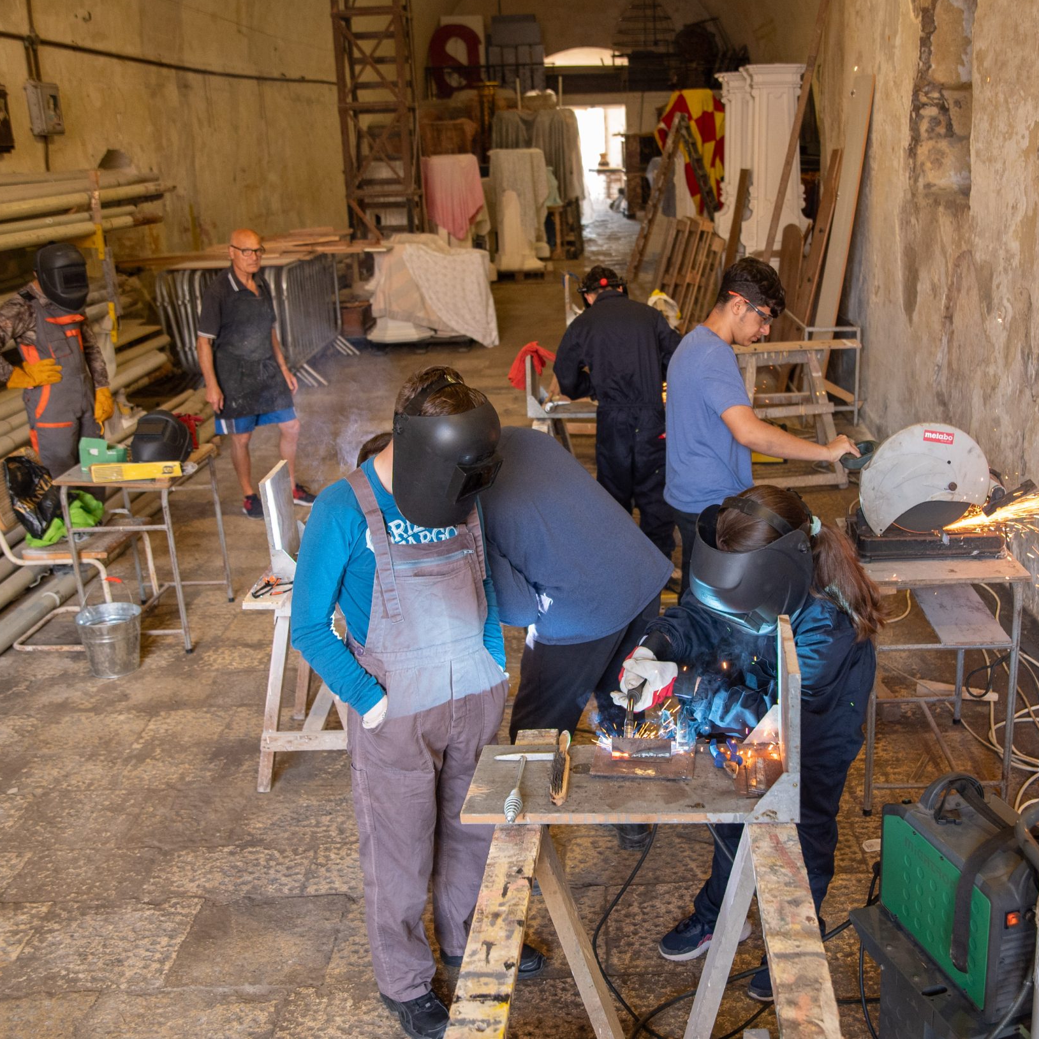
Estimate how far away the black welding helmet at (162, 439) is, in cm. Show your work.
Edge pixels: (129, 446), (195, 446)
Actual size ≈ 30.7 cm
Size in the image = 195 − 129 = 66 px
Focal length ≈ 1120 px
Distance = focal length × actual size / size in the image = 1120 × 30.7 / 66 = 521.0 cm
